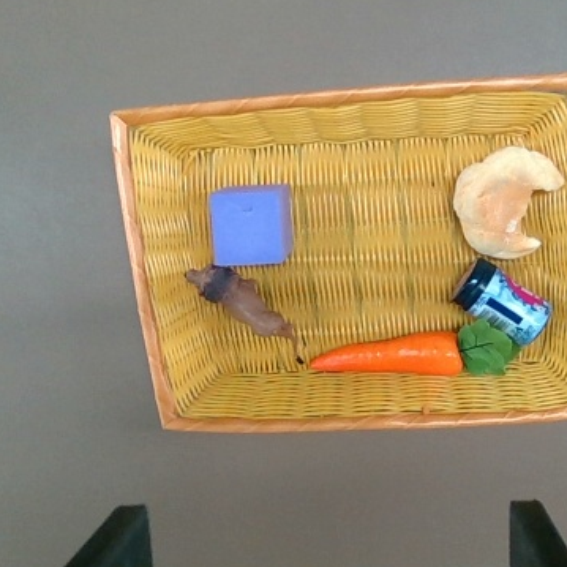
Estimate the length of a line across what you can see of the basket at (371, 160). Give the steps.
Real span ~ 28.2 cm
Edges: (350, 90), (375, 427)
Span in pixels = sqrt((375 - 350)**2 + (427 - 90)**2) = 338 px
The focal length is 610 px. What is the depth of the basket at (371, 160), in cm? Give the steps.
Depth = focal length * real span / span in pixels = 610 * 28.2 / 338 = 50.9 cm
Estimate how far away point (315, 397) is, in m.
0.555
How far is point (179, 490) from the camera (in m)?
0.615
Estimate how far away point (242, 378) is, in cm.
58.1
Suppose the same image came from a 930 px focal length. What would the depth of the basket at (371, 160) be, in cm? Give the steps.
Depth = focal length * real span / span in pixels = 930 * 28.2 / 338 = 77.6 cm
